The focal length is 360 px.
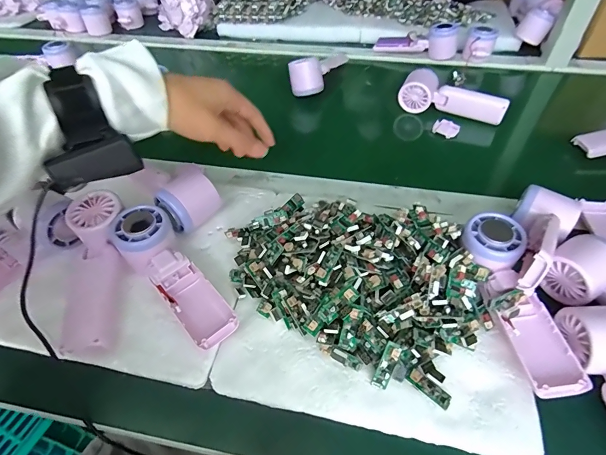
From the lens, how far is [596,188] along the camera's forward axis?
1.699 ft

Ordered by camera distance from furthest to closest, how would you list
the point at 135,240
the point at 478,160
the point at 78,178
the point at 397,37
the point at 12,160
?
1. the point at 478,160
2. the point at 397,37
3. the point at 135,240
4. the point at 78,178
5. the point at 12,160

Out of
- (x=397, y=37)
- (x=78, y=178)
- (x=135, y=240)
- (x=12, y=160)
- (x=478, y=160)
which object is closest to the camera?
(x=12, y=160)

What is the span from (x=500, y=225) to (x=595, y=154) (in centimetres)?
28.2

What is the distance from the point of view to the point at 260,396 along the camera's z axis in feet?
1.01

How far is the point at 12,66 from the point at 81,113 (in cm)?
5.1

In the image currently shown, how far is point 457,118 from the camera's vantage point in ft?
1.97

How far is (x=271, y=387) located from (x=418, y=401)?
12.2 centimetres

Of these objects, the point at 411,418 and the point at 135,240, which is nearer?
the point at 411,418

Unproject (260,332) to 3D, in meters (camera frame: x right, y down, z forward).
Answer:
(-0.040, 0.099, 0.341)

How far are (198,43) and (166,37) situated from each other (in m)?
0.09

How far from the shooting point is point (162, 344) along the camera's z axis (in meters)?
0.33

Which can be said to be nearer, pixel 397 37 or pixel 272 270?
pixel 272 270

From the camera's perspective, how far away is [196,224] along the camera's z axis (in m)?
0.41

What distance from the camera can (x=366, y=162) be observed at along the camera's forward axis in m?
0.87

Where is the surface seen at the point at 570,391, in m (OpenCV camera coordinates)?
(0.209, 0.128, 0.283)

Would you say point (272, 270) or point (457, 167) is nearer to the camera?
point (272, 270)

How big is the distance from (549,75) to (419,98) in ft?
1.09

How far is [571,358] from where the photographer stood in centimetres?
29.4

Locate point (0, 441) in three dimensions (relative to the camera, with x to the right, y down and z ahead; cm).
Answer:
(-49.3, 35.0, 59.1)

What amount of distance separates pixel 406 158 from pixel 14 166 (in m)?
0.75

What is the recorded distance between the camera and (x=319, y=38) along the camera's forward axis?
794mm

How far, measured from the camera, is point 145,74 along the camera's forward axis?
0.982 ft
